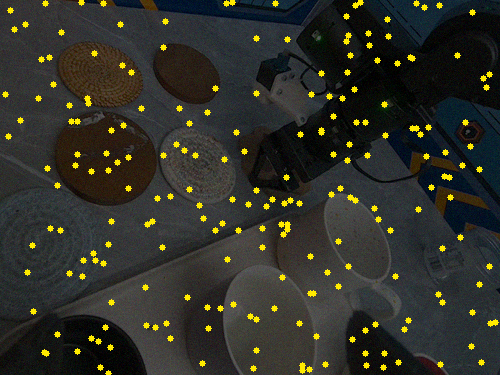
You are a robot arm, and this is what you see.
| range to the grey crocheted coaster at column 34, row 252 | 270 mm |
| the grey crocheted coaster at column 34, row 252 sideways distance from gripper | 147 mm to the left |
